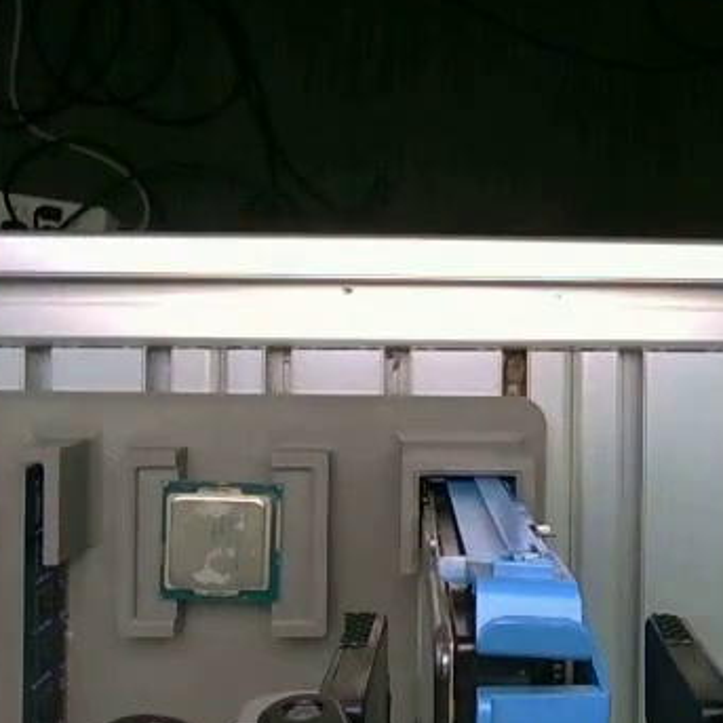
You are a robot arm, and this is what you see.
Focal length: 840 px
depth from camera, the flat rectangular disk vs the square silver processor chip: closer
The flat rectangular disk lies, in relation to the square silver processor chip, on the right side of it in the image.
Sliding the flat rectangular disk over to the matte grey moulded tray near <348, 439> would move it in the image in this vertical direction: up.
